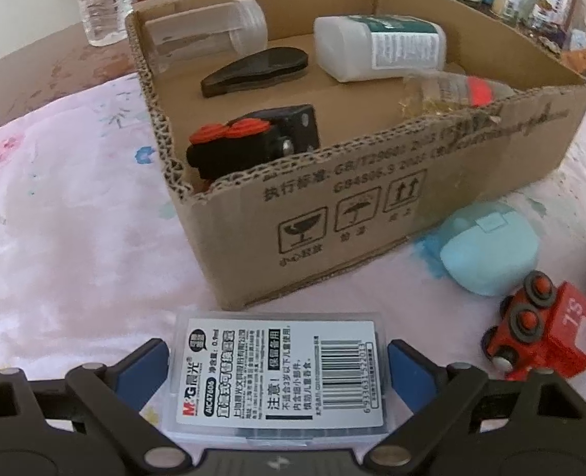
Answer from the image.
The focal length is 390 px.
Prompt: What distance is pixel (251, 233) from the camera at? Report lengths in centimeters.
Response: ~12.8 centimeters

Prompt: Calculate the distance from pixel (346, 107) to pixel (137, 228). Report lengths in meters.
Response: ~0.148 meters

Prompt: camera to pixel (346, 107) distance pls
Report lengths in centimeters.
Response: ~23.6 centimeters

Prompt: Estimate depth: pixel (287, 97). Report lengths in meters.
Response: ~0.248 meters

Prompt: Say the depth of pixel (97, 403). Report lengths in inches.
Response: ~2.8 inches

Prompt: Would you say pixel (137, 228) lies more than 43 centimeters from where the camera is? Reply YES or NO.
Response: NO

